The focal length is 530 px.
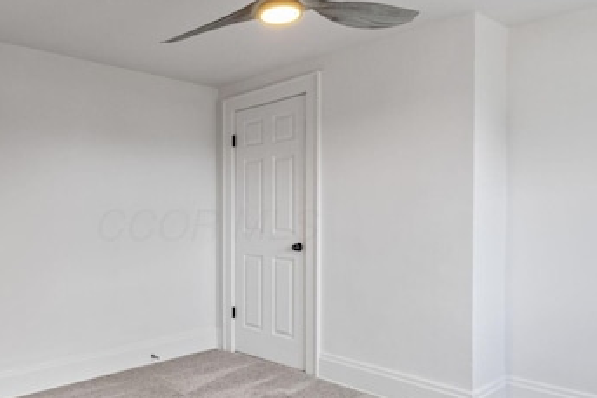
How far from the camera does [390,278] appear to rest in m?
3.31

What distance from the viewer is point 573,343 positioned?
10.1 feet

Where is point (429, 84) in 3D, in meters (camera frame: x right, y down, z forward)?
(0.70, -0.64, 3.18)

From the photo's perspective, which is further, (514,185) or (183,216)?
(183,216)

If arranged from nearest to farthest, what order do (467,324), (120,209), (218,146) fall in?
(467,324) → (120,209) → (218,146)

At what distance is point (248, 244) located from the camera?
4120 mm

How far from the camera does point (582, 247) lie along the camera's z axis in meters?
3.06

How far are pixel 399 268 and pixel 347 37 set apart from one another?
1420 mm

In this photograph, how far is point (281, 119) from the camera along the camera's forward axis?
3.91 m

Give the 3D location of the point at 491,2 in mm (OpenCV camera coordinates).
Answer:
(930, -977, 2889)

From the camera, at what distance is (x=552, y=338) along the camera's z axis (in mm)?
3144

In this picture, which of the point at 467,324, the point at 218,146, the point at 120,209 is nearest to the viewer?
the point at 467,324

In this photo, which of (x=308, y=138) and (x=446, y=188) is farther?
(x=308, y=138)

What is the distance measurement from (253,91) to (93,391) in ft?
8.00

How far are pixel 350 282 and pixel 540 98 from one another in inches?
58.8

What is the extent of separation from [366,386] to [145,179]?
6.84ft

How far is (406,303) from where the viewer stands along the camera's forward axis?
127 inches

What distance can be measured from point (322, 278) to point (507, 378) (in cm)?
120

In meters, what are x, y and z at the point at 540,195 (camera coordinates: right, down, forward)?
(1.30, -0.01, 3.20)

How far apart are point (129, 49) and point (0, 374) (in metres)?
2.18

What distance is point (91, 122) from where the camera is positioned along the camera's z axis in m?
3.45

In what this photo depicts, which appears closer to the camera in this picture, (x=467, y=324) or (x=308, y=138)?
(x=467, y=324)

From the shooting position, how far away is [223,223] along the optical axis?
425 centimetres
